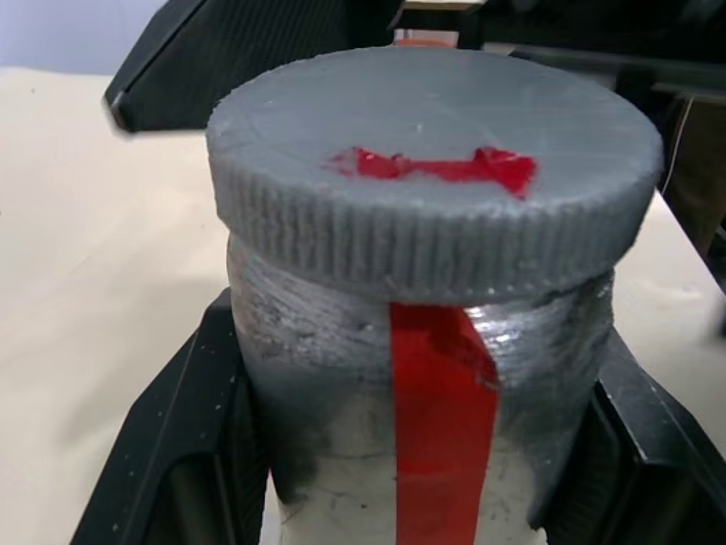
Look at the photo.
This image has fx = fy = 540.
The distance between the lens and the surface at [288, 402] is 6 centimetres.
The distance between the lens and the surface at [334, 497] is 7 centimetres.
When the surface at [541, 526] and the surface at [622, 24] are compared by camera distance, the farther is the surface at [622, 24].
